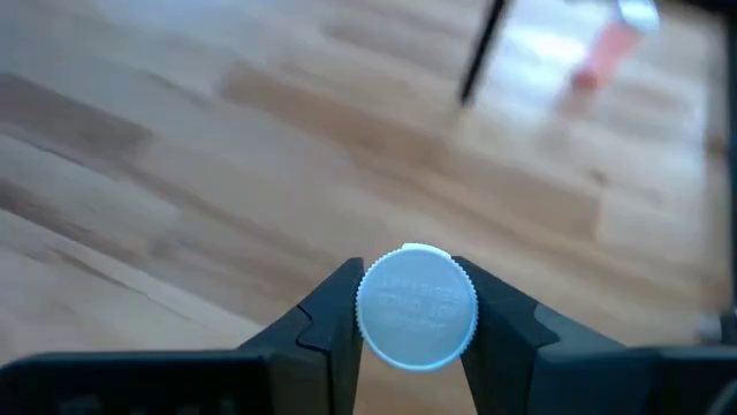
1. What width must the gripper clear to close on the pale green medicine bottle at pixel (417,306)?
1.0 in
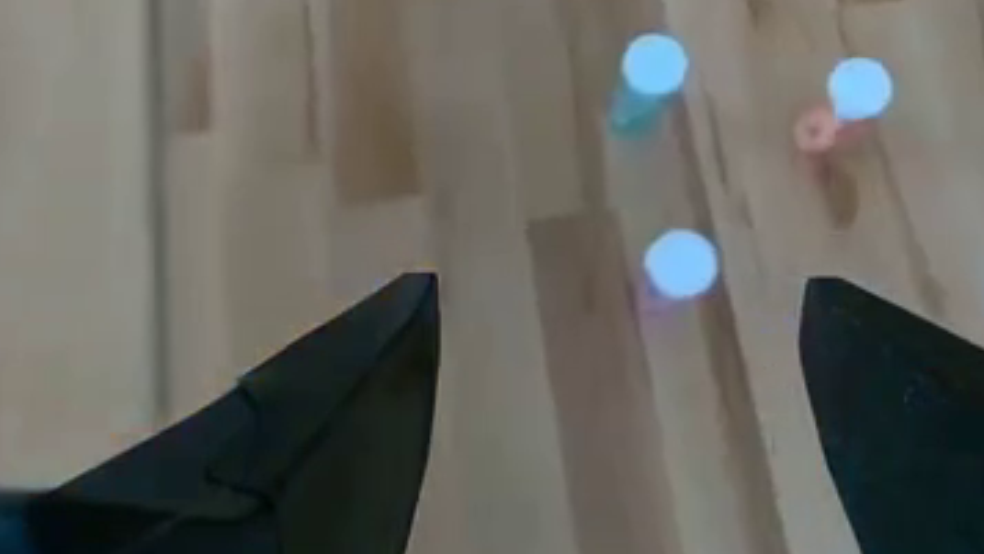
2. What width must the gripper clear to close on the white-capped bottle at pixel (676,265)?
1.1 in
